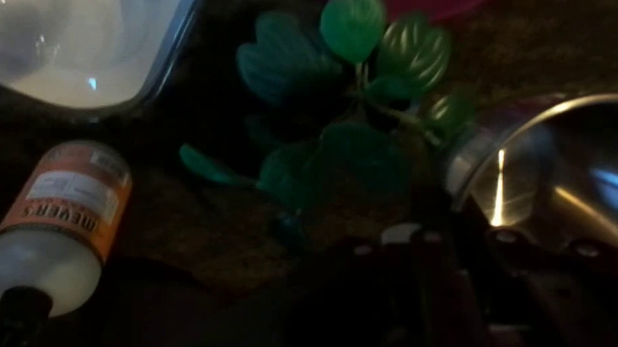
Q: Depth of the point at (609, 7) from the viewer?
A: The depth at the point at (609, 7) is 35.4 centimetres.
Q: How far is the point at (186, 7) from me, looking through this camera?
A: From the viewpoint of this photo, the point at (186, 7) is 36.4 centimetres away.
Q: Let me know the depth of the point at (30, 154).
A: Along the camera's viewing axis, the point at (30, 154) is 42.1 centimetres out.
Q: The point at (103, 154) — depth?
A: The depth of the point at (103, 154) is 39.3 centimetres.
